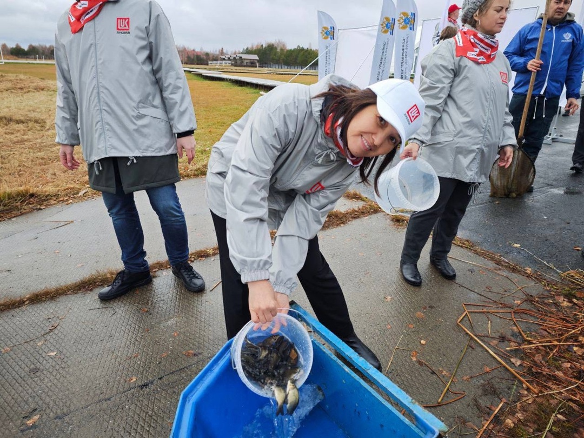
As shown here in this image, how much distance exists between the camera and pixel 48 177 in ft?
16.0

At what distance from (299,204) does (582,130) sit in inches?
198

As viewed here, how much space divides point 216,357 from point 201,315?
0.97 meters

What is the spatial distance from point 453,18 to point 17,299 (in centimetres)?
722

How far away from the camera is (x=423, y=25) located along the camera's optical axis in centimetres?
927

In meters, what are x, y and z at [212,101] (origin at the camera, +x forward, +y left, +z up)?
(14.62, 3.28, 4.82)

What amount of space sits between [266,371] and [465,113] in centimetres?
197

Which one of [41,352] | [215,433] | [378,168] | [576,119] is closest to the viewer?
[215,433]

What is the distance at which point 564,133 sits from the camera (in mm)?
7465

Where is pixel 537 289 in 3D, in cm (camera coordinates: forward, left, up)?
(252, -174, -50)

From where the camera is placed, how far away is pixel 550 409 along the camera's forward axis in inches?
64.6

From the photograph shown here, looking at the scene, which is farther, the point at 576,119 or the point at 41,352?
the point at 576,119

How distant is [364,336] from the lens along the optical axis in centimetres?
212

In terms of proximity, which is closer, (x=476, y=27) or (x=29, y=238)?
(x=476, y=27)

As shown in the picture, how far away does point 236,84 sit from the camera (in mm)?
25000

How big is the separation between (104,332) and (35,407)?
0.51 metres

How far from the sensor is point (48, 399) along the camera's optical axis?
168 cm

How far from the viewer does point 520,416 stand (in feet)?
5.30

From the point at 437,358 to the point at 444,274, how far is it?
87cm

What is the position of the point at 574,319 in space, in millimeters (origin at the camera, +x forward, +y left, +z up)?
(2191, -1743, -622)

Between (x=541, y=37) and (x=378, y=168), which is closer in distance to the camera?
(x=378, y=168)

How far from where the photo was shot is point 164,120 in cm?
219

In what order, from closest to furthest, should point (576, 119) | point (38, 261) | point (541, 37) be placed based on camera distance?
point (38, 261) → point (541, 37) → point (576, 119)
